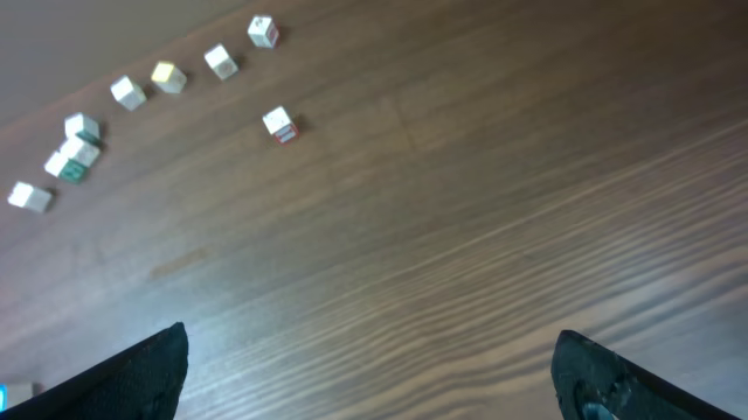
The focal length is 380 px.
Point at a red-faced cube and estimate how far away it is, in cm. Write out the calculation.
Position in the image: (278, 123)
Edge pixels: (271, 111), (289, 139)
Apparent size = √((289 − 271)² + (139 − 111)²) = 33 px
Actual size ≈ 4.2 cm
Depth = focal length × actual size ÷ apparent size = 380 × 4.2 ÷ 33 = 48.4 cm
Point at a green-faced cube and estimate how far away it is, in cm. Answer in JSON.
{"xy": [61, 167], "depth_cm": 52.8}
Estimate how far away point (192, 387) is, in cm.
41.5
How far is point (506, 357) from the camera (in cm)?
36.4
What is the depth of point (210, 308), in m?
0.442
